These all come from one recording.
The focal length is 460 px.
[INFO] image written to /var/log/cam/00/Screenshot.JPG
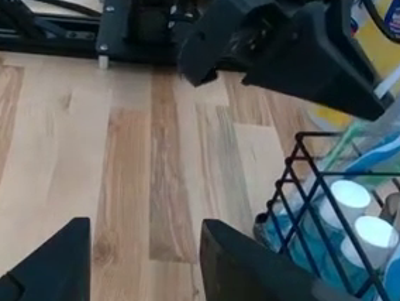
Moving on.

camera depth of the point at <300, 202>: 12.9in.
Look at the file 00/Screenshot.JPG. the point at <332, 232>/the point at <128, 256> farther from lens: The point at <128, 256>.
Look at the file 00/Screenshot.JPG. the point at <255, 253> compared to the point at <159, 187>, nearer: The point at <255, 253>.
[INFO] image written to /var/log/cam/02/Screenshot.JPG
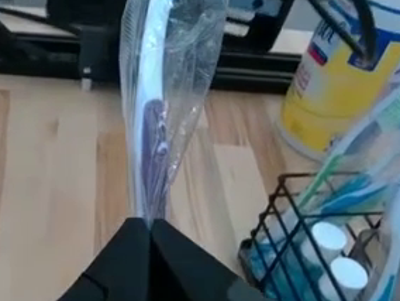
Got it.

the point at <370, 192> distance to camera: 12.9in.
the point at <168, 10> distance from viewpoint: 4.5in.
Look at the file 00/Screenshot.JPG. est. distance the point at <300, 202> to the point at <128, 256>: 5.1in.
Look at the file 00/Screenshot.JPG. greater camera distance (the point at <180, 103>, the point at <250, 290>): The point at <180, 103>.
